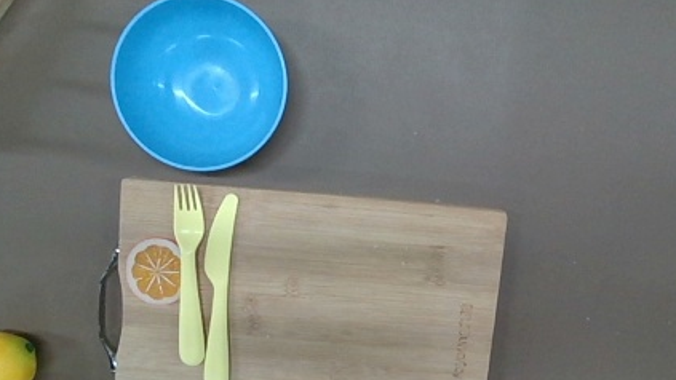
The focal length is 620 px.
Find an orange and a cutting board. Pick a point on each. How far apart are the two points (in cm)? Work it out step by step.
Orange: at (154, 261), depth ≈ 52.8 cm
Cutting board: at (363, 297), depth ≈ 54.0 cm
Difference in the image plane ≈ 18.2 cm
Depth difference = 54.0 − 52.8 = 1.2 cm
Total distance = √(difference in the image plane² + depth difference²) = √(18.2² + 1.2²) = 18.2 cm
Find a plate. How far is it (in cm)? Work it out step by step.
Position in the image: (198, 69)
Edges: (112, 82), (286, 82)
Size in the image = 286 − 112 = 174 px
Real size ≈ 13.3 cm
Depth = focal length × real size ÷ size in the image = 620 × 13.3 ÷ 174 = 47.4 cm
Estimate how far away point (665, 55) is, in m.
0.53
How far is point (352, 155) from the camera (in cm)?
53.5
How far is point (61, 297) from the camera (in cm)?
54.7
